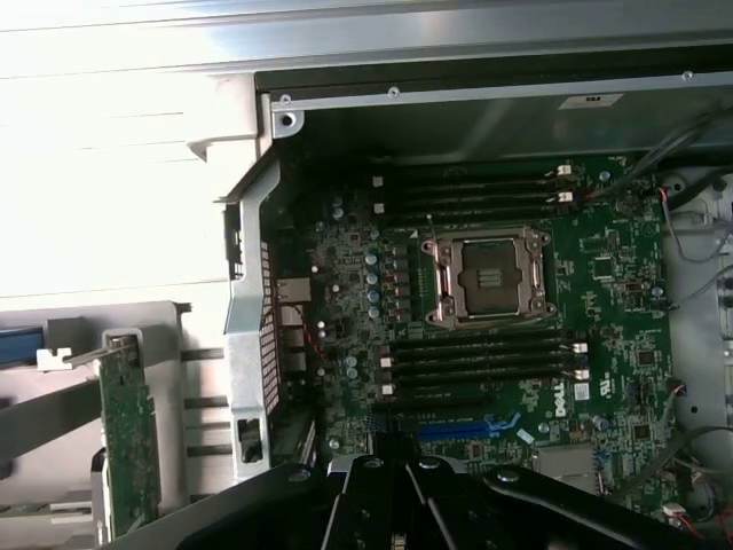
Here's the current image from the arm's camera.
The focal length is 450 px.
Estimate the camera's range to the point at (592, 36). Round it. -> roughly 36 centimetres
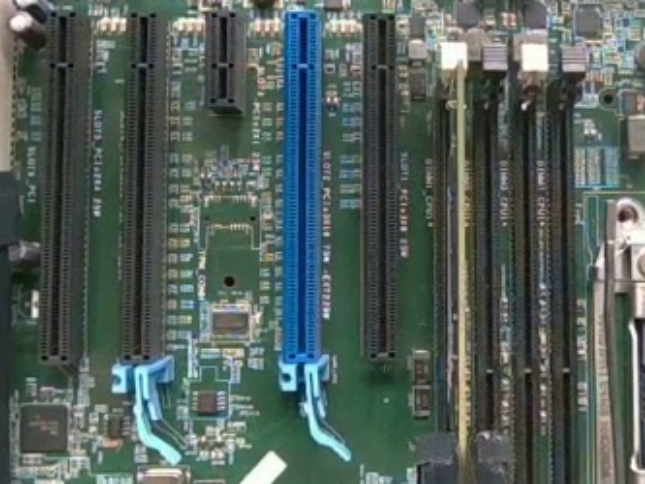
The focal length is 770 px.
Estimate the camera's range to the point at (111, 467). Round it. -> roughly 21 centimetres
